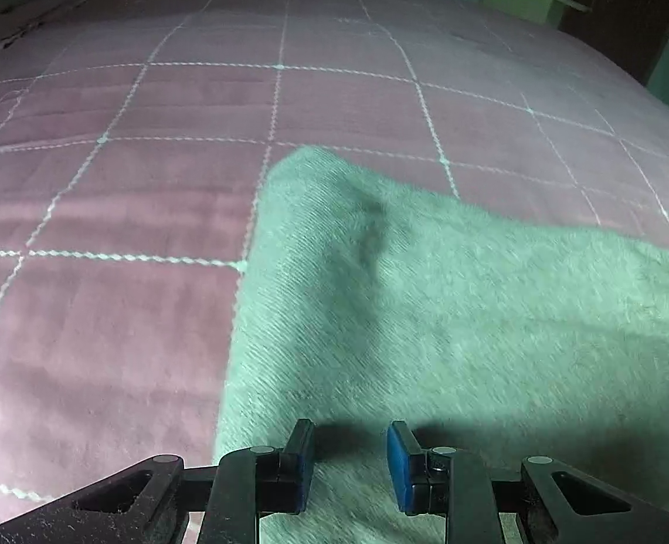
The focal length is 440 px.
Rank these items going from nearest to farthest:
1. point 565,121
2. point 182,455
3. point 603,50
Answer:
point 182,455 → point 565,121 → point 603,50

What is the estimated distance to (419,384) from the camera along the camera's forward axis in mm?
191

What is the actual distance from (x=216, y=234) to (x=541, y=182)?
284 millimetres

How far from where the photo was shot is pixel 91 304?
22.0cm

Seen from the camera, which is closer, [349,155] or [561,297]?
[561,297]

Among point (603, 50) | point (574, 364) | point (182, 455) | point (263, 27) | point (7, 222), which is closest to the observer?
point (182, 455)

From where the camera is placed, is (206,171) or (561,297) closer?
(561,297)

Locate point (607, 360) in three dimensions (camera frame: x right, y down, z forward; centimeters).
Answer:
(14.9, 4.4, 20.2)

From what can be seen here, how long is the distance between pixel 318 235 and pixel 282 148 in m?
0.13

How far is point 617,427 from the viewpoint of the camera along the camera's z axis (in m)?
0.18

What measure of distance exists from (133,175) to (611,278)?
0.34 meters

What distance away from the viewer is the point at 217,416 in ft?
0.62

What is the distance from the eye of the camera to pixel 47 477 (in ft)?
0.49

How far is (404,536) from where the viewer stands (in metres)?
0.13

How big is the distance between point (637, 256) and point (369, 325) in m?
0.18

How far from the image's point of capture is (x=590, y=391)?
19.1cm

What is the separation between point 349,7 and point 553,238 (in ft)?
2.36

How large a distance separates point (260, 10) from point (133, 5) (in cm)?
28.7

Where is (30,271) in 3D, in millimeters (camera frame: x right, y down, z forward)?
(-193, -7, 228)

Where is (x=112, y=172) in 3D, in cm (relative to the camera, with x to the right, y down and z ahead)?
(-17.0, -8.1, 30.0)

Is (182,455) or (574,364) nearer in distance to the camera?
(182,455)

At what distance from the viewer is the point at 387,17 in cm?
72.5

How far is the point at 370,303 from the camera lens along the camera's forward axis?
219 mm
